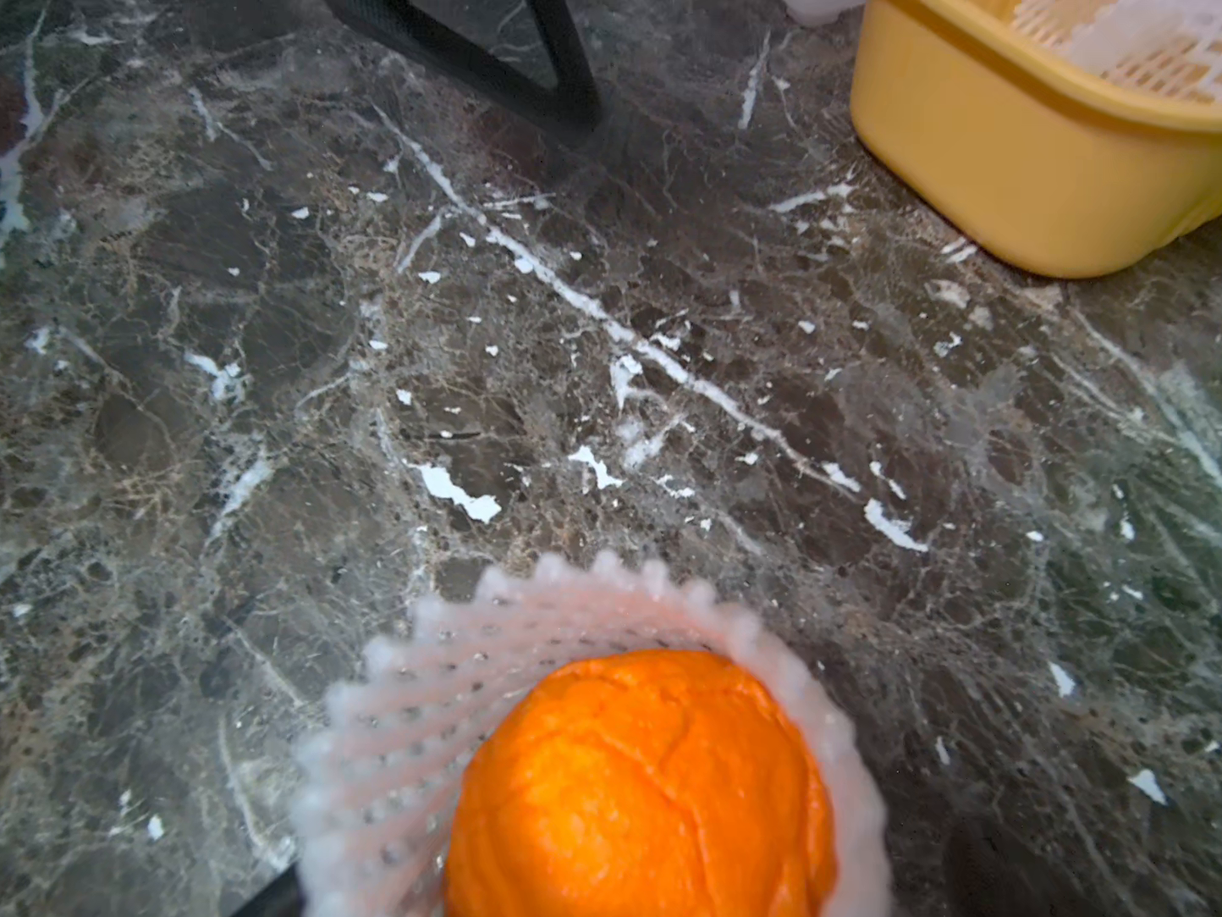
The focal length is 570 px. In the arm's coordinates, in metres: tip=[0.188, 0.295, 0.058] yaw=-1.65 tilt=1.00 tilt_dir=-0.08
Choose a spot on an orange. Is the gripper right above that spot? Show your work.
Orange: at (638, 834)
Going straight down, the gripper lands at: (665, 844)
Offset right in the picture: about -0.004 m
Offset up in the picture: about 0.000 m
Picture right, in the arm's axes = (cos(yaw), sin(yaw)) = (cos(-1.65), sin(-1.65)) = (-0.079, -0.997)
Picture up, in the arm's axes = (-sin(yaw), cos(yaw)) = (0.997, -0.079)
Move = offset right * picture right + offset up * picture up = -0.004 * (-0.079, -0.997) + 0.000 * (0.997, -0.079) = (0.000, 0.004) m
New position = tip + move = (0.188, 0.295) + (0.000, 0.004) = (0.188, 0.299) m
Length of the move = sqrt(0.000^2 + 0.004^2) = 0.004 m
Lined up (within 0.02 m)? 0.004 < 0.02, so yes
